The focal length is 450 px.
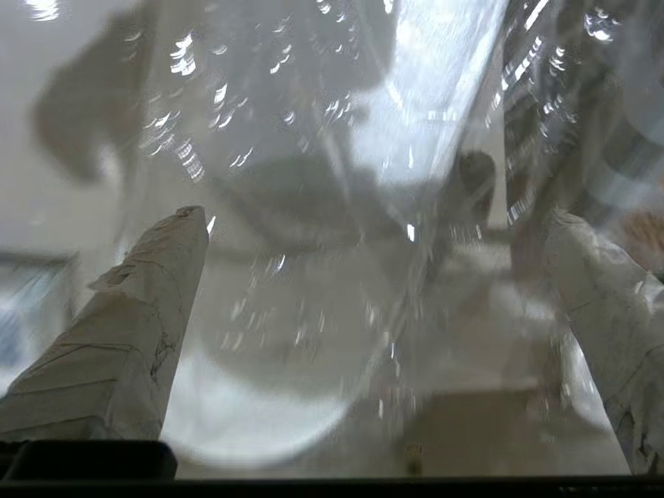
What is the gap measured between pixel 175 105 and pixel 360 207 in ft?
0.242

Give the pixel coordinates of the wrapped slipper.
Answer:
(254, 408)

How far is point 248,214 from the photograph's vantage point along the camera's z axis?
169 millimetres

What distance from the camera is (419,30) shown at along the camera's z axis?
134 mm

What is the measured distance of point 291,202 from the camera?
16.9cm

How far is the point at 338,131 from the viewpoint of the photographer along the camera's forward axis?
0.514ft

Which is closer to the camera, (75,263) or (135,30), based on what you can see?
(135,30)

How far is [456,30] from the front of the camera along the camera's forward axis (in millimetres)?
134

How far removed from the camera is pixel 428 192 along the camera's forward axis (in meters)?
0.169

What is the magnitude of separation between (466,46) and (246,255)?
0.105 metres

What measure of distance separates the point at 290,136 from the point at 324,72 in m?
0.025

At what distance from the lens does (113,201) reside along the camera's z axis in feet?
0.551

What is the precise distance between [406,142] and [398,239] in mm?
38

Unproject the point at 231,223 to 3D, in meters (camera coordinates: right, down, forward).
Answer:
(-0.038, -0.010, 0.170)

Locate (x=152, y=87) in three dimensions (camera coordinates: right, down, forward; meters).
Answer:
(-0.058, -0.052, 0.144)

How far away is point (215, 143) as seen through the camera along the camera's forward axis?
158 millimetres
